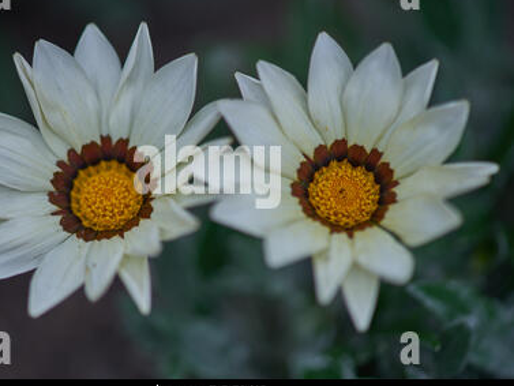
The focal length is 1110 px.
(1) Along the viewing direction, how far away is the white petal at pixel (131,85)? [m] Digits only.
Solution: 0.287
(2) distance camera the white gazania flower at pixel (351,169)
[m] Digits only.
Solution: 0.288
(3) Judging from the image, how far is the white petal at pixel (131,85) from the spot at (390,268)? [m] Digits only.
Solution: 0.082
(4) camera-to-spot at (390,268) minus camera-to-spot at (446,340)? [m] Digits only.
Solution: -0.050
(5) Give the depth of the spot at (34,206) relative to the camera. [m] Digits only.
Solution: 0.290
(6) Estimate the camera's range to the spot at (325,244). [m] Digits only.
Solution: 0.267
